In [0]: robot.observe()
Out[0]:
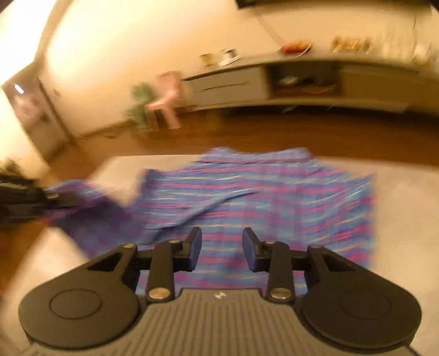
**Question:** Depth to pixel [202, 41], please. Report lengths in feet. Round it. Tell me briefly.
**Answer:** Pixel [202, 41] is at a depth of 5 feet.

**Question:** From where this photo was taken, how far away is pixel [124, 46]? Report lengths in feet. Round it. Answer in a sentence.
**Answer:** In this image, the depth of pixel [124, 46] is roughly 6 feet.

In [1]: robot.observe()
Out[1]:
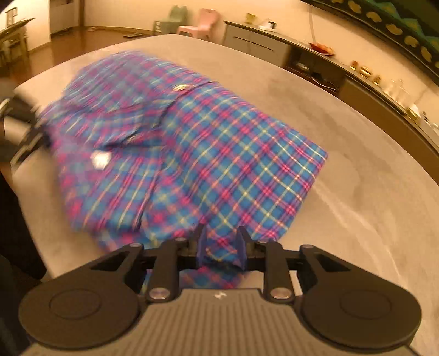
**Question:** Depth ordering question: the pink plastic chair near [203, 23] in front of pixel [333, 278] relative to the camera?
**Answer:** no

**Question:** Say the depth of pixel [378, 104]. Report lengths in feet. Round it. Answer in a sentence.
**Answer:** Relative to the camera, pixel [378, 104] sits at a depth of 3 feet.

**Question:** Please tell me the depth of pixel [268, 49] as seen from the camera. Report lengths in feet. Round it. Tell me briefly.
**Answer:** The distance between the lens and pixel [268, 49] is 4 feet.

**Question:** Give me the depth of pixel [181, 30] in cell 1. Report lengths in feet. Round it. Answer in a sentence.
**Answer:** Pixel [181, 30] in cell 1 lies at roughly 5 feet from the camera.

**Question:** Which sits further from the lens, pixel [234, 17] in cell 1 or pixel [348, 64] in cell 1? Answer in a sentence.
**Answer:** Between pixel [348, 64] in cell 1 and pixel [234, 17] in cell 1, the more distant from the lens is pixel [234, 17] in cell 1.

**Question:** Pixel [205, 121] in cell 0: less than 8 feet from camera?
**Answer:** yes

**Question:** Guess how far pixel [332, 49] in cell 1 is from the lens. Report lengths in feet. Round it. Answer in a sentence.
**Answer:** The camera is separated from pixel [332, 49] in cell 1 by 4 feet.

